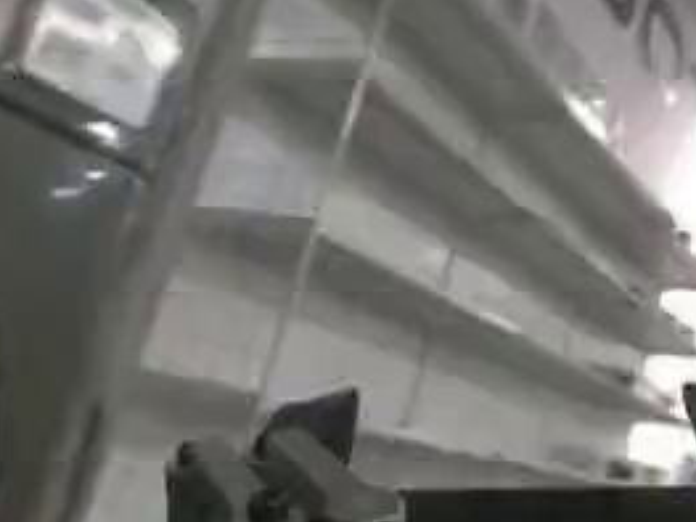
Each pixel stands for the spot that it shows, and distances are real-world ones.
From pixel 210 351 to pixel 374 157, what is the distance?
2.515 feet

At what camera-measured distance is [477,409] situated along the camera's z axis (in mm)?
2781

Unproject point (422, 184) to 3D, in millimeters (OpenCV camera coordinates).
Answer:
(203, -206, 2340)

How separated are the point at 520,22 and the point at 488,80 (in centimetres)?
61.6

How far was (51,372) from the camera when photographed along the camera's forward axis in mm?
591

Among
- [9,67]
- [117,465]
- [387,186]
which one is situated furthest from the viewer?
[387,186]

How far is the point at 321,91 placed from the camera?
1.714 metres

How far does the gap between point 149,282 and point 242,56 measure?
18.55 inches

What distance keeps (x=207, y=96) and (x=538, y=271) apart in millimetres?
1552

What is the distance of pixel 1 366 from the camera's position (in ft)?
1.838

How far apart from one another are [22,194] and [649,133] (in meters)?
3.867

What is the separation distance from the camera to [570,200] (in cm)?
327.0

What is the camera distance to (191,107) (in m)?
1.783

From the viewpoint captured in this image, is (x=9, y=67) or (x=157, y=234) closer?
(x=9, y=67)

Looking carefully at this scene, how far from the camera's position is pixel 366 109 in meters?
1.924

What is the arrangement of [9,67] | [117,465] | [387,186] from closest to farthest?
[9,67] < [117,465] < [387,186]

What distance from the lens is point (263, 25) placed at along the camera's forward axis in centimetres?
179.0

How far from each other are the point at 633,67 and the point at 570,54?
2.221ft

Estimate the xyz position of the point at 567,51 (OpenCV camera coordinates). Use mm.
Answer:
(839, -798, 3230)

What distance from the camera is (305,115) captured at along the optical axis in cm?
178.5

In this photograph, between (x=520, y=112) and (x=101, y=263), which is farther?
(x=520, y=112)

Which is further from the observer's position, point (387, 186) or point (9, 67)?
point (387, 186)

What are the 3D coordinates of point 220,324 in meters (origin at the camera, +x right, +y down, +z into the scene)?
(-0.226, 0.114, 1.685)
